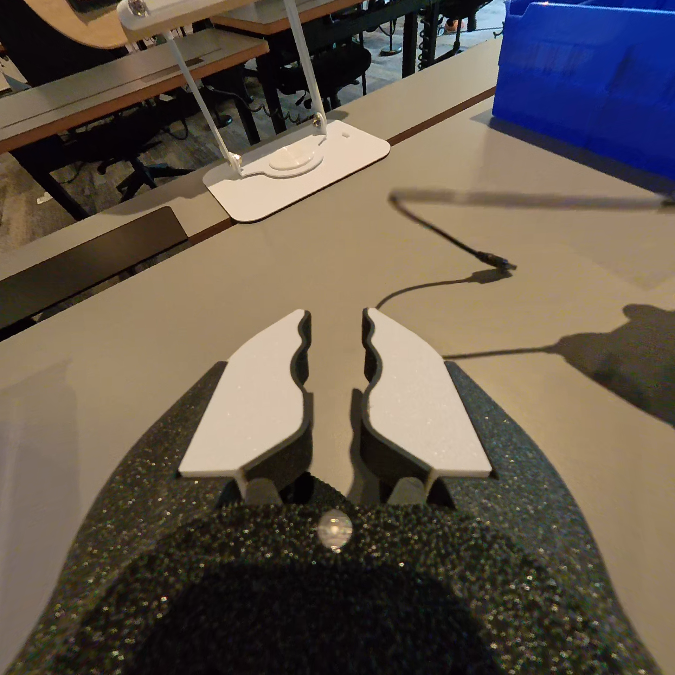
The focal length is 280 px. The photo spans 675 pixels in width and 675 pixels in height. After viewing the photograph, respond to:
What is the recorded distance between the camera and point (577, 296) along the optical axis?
209 millimetres

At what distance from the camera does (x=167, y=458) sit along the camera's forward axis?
6.5cm

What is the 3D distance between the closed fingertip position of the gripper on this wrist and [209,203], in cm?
31.6

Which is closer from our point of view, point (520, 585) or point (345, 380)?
point (520, 585)

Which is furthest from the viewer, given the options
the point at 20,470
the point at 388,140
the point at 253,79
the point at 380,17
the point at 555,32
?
the point at 253,79

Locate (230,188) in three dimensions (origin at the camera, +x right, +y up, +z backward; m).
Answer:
(-0.138, 0.193, -0.367)

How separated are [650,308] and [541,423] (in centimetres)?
12.2

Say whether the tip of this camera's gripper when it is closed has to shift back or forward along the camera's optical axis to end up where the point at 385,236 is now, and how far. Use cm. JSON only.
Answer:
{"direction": "forward", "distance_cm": 13.3}

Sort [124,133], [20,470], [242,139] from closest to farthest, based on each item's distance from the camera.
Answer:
[20,470], [124,133], [242,139]

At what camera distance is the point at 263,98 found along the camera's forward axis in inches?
118.37

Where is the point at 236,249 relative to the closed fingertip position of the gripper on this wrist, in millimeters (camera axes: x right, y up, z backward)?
(-108, 84, -158)

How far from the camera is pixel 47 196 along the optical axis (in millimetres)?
2388

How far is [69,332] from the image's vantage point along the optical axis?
268 millimetres

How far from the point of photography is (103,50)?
203.4cm

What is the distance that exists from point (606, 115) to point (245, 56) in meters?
1.453

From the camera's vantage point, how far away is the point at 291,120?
200.9 cm

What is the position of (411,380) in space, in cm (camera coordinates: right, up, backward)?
(2.3, -1.3, -8.8)

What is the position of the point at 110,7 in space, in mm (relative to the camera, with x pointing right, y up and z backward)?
(-200, 291, -250)

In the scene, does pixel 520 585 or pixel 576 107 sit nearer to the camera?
pixel 520 585

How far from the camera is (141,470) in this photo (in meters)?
0.062

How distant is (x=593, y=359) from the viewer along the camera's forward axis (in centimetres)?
18.2

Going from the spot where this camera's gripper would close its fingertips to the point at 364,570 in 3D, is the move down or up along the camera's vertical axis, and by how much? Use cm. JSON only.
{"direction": "down", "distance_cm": 4.7}

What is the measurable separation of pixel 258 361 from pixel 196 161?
2.926 m

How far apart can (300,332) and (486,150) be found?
36.8 cm

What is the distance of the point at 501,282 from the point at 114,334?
33.8cm

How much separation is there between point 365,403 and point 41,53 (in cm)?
338.2

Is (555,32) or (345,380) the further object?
(555,32)
